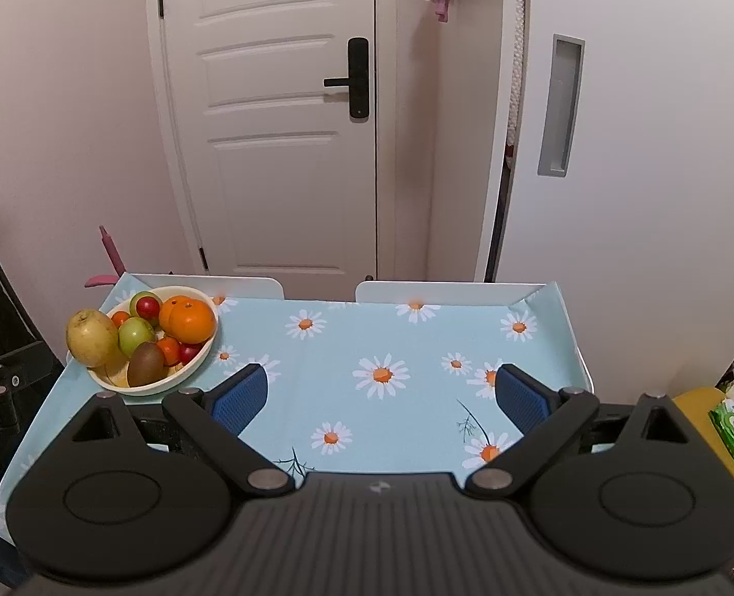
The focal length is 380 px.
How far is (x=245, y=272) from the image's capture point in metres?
1.64

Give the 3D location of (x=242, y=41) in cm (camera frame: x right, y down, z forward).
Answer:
(-43.6, -86.9, 103.6)

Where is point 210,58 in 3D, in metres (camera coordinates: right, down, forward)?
(-0.561, -0.836, 1.071)

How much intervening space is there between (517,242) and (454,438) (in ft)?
1.07

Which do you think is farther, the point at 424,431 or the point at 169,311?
the point at 169,311

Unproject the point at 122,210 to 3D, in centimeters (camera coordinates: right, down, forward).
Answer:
(-84.0, -28.8, 109.1)

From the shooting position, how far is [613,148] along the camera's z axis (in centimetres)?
44.1

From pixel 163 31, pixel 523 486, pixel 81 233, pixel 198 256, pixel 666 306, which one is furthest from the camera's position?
pixel 198 256

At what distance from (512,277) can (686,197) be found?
36.3 cm

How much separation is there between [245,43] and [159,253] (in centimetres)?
85.7

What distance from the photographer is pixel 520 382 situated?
0.11 m

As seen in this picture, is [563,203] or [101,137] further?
[101,137]

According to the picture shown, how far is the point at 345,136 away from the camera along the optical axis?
4.060ft

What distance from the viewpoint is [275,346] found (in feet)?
1.58

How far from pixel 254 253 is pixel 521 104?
133.1cm

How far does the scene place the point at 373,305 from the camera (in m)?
0.54

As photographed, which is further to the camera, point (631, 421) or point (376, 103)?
point (376, 103)

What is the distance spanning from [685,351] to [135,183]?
1772mm

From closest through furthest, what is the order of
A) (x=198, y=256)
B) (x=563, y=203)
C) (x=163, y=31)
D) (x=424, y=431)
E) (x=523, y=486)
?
1. (x=523, y=486)
2. (x=424, y=431)
3. (x=563, y=203)
4. (x=163, y=31)
5. (x=198, y=256)

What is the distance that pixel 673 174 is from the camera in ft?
1.47

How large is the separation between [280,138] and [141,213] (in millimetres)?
585

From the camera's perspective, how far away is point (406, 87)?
1.11 metres

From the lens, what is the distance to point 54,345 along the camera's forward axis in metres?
0.79
